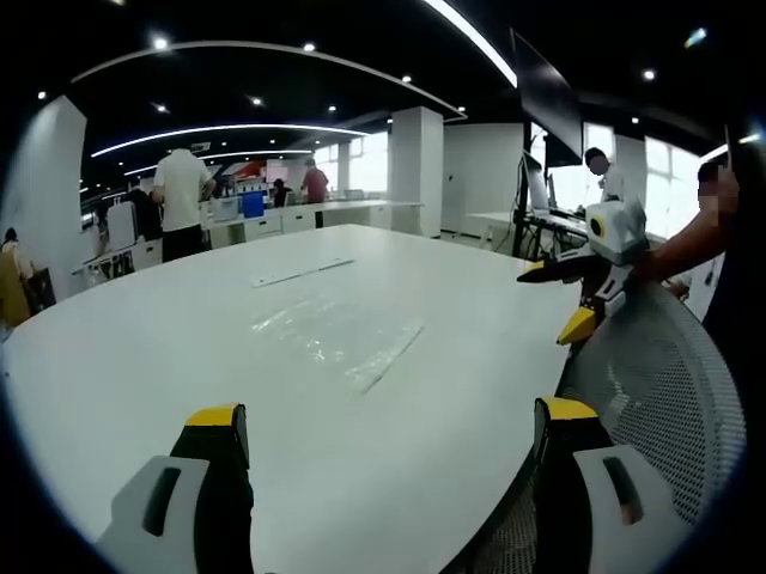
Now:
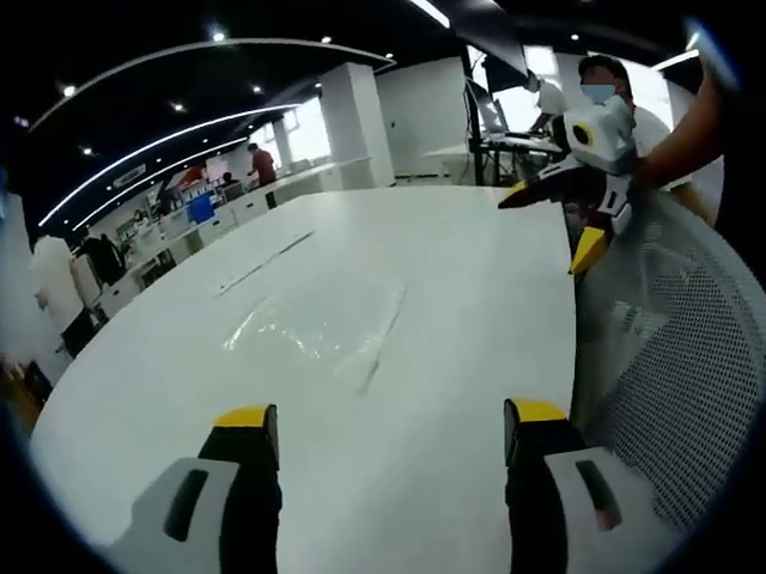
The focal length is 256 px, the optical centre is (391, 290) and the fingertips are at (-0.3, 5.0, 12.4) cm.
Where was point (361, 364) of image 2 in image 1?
[367, 376]
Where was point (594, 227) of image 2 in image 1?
[586, 308]
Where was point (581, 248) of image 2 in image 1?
[570, 323]
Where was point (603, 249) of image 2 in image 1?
[592, 327]
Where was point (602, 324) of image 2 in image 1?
[585, 397]
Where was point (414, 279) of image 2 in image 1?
[431, 322]
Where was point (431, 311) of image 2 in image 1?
[437, 350]
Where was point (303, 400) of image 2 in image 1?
[307, 394]
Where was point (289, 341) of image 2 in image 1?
[310, 342]
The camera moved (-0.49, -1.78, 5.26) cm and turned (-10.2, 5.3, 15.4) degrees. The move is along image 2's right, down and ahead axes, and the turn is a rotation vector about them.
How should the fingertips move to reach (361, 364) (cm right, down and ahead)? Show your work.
Same point in image 1: (367, 376)
Lens distortion: small
Corrected for the turn = (367, 376) rotated by (10.2, -5.3, -15.4) degrees = (362, 335)
Disparity in y = 335 - 364 = -29 px
Pixels from centre = 335 - 290 = 45 px
Depth = (focal length · move down - pixels from centre · move ahead) / disparity = (256 · (-1.78) - 45 · 5.26) / (-29) = (-455.68 - 236.7) / (-29) = -692.38 / (-29) = 23.9 cm
Right of the camera ≈ -2.9 cm
Down from the camera ≈ 7.1 cm
From the fingertips = (right, down, depth) - fingertips = (-2.9, 7.1, 23.9) - (-0.3, 5.0, 12.4) = (-2.6, 2.1, 11.5) cm
Is that point where the fingertips would close? no
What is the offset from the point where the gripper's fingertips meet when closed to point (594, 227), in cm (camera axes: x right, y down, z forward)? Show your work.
Same point in image 1: (586, 308)
Lens distortion: too large to triangulate
Estimated depth ≈ 17.9 cm
Right of the camera ≈ 19.1 cm
Down from the camera ≈ -5.9 cm
From the fingertips = (right, down, depth) - fingertips = (19.1, -5.9, 17.9) - (-0.3, 5.0, 12.4) = (19.4, -10.9, 5.5) cm
Is that point where the fingertips would close? no
